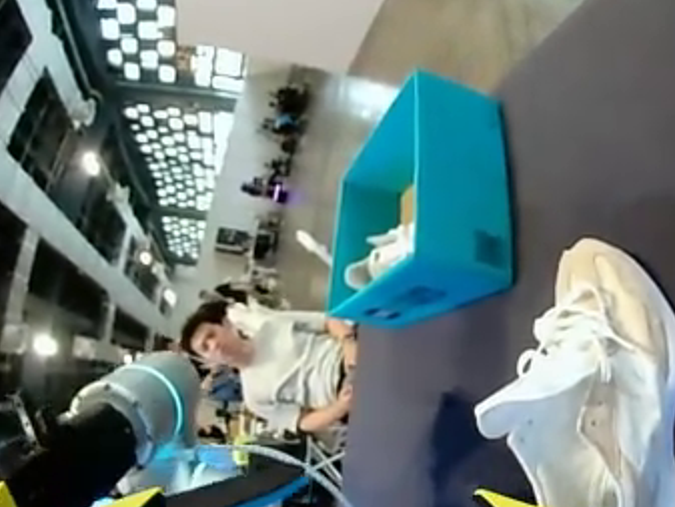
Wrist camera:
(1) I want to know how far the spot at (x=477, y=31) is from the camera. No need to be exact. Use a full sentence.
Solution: The camera is separated from the spot at (x=477, y=31) by 235 cm.
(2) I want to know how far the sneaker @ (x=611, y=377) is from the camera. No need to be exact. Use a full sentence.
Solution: The camera is separated from the sneaker @ (x=611, y=377) by 23 cm.
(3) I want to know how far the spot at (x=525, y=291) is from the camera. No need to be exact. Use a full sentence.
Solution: The camera is separated from the spot at (x=525, y=291) by 46 cm.
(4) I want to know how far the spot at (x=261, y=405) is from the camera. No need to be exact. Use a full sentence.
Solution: The camera is separated from the spot at (x=261, y=405) by 163 cm.
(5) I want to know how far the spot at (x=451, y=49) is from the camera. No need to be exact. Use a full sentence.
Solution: The camera is separated from the spot at (x=451, y=49) by 268 cm.
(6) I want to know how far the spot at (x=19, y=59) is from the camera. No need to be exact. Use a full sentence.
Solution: The camera is separated from the spot at (x=19, y=59) by 431 cm.
